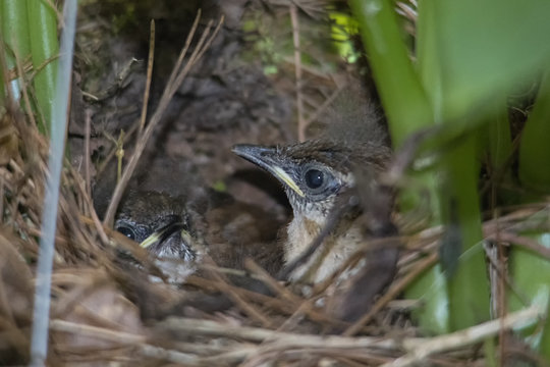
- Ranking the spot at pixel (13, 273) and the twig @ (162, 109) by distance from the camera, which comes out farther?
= twig @ (162, 109)
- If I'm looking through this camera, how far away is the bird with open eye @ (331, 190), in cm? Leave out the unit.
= 20.8
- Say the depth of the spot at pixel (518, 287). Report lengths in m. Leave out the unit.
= 0.172
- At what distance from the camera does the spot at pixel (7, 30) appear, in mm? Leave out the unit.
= 190
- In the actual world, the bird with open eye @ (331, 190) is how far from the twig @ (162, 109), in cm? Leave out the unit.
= 4.4
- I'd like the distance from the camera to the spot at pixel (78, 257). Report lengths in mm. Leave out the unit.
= 184
